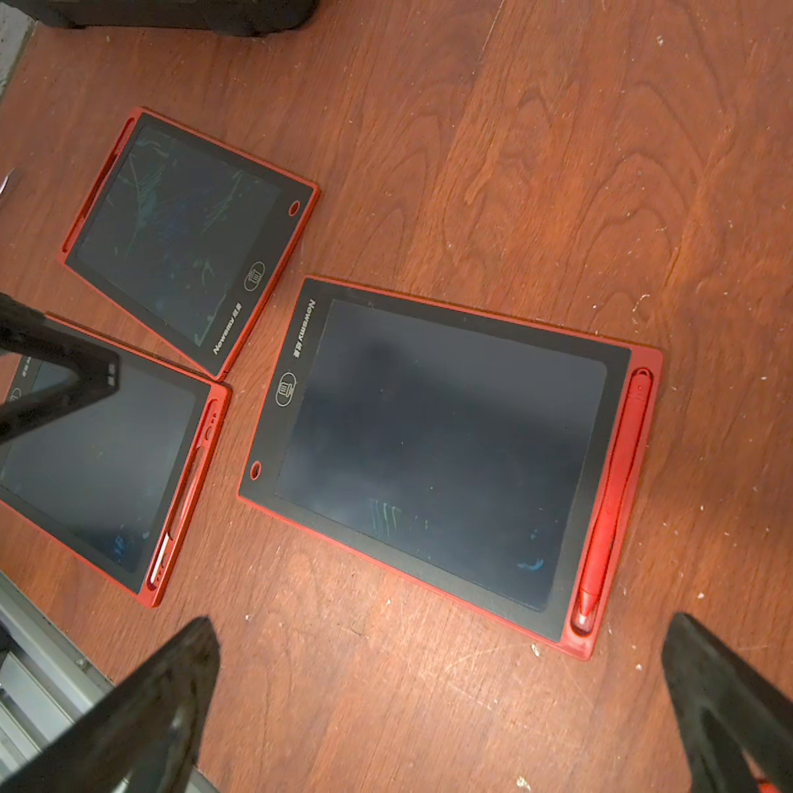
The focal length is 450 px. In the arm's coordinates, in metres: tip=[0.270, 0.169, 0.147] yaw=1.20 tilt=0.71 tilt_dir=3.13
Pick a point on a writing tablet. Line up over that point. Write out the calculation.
Writing tablet: at (101, 477)
Spot straight below the gripper: (525, 557)
Gap right in the picture ≈ -0.295 m
Gap up in the picture ≈ 0.034 m
Picture right, in the arm's axes = (cos(yaw), sin(yaw)) = (cos(1.20), sin(1.20)) = (0.362, 0.932)
Picture up, in the arm's axes = (-sin(yaw), cos(yaw)) = (-0.932, 0.362)
Move = gap right · picture right + gap up · picture up = -0.295 · (0.362, 0.932) + 0.034 · (-0.932, 0.362) = (-0.138, -0.263) m
Target = tip + move = (0.270, 0.169) + (-0.138, -0.263) = (0.132, -0.094) m
Length of the move = √((-0.138)² + (-0.263)²) = 0.297 m
Lined up already (within 0.02 m)? 0.297 ≥ 0.02, so no
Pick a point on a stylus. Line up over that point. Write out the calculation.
Stylus: at (643, 381)
Spot straight below the gripper: (525, 557)
Gap right in the picture ≈ 0.059 m
Gap up in the picture ≈ 0.080 m
Picture right, in the arm's axes = (cos(yaw), sin(yaw)) = (cos(1.20), sin(1.20)) = (0.362, 0.932)
Picture up, in the arm's axes = (-sin(yaw), cos(yaw)) = (-0.932, 0.362)
Move = gap right · picture right + gap up · picture up = 0.059 · (0.362, 0.932) + 0.080 · (-0.932, 0.362) = (-0.053, 0.084) m
Target = tip + move = (0.270, 0.169) + (-0.053, 0.084) = (0.217, 0.253) m
Length of the move = √((-0.053)² + 0.084²) = 0.099 m
Lined up already (within 0.02 m)? 0.099 ≥ 0.02, so no
